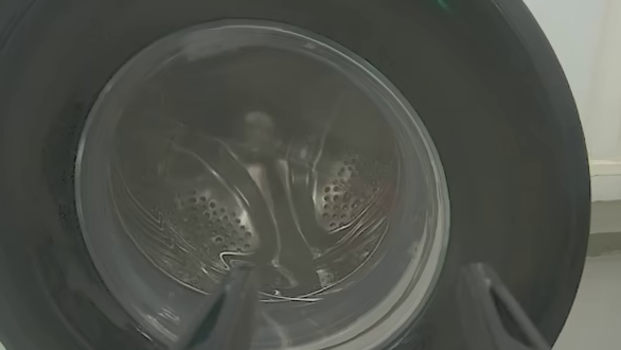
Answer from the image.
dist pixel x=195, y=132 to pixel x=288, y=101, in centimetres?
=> Approximately 8.4 cm.
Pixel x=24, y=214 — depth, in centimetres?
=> Approximately 40.7 cm.
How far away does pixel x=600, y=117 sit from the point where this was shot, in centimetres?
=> Approximately 144.5 cm.
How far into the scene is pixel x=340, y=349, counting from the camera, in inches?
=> Approximately 18.5 in.
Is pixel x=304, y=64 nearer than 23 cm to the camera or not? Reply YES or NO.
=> NO.
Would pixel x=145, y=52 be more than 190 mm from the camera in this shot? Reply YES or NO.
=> YES.
